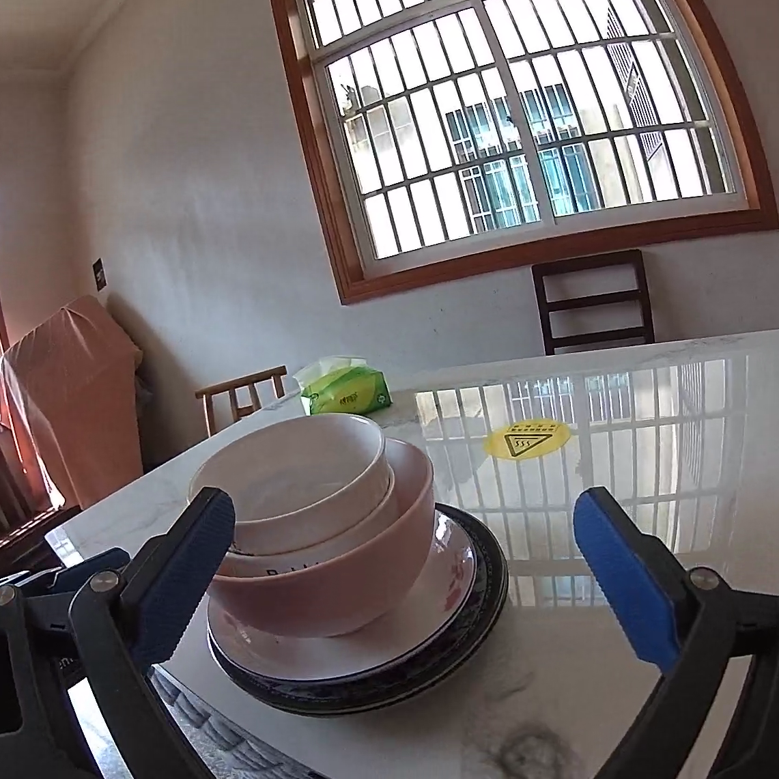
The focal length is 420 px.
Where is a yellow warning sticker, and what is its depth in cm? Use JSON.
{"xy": [526, 440], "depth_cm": 44.6}
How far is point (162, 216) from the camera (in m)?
1.805
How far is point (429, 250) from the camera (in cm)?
151.5
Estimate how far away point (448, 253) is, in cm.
144.2
